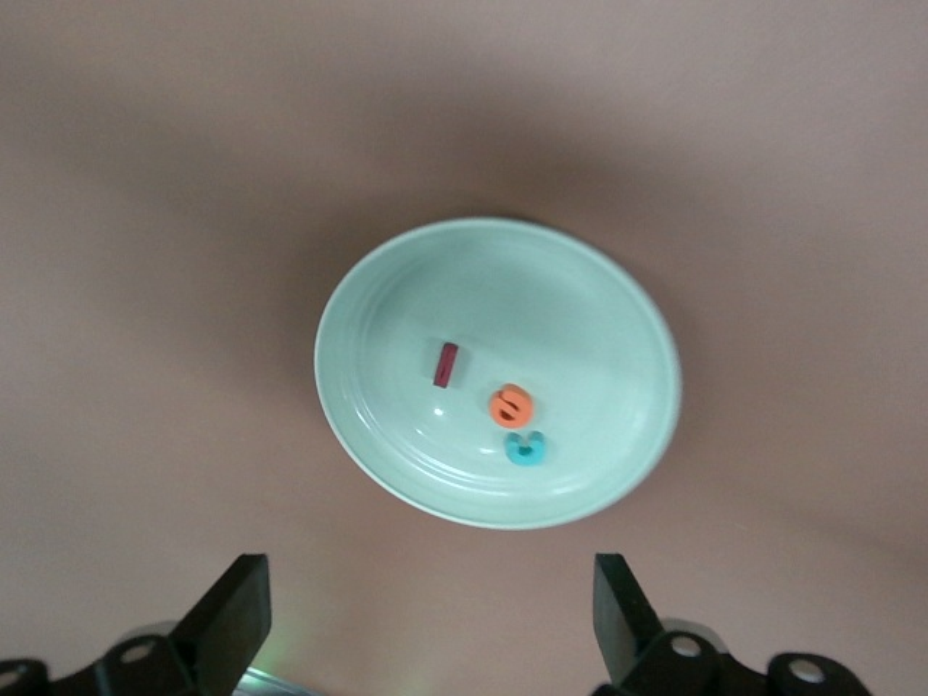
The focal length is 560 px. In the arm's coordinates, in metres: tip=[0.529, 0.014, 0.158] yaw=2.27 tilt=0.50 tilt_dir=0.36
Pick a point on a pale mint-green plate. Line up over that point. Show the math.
Pale mint-green plate: pixel (543, 315)
Spot straight below the gripper: (502, 309)
Offset right in the picture ≈ 0.021 m
Offset up in the picture ≈ -0.002 m
Picture right, in the arm's axes = (cos(yaw), sin(yaw)) = (cos(2.27), sin(2.27)) = (-0.644, 0.765)
Picture up, in the arm's axes = (-sin(yaw), cos(yaw)) = (-0.765, -0.644)
Move = offset right × picture right + offset up × picture up = 0.021 × (-0.644, 0.765) + (-0.002) × (-0.765, -0.644) = (-0.012, 0.017) m
Target = tip + move = (0.529, 0.014) + (-0.012, 0.017) = (0.517, 0.031) m
Distance to move = √((-0.012)² + 0.017²) = 0.021 m
Lined up before the move (within 0.02 m)? 0.021 ≥ 0.02, so no
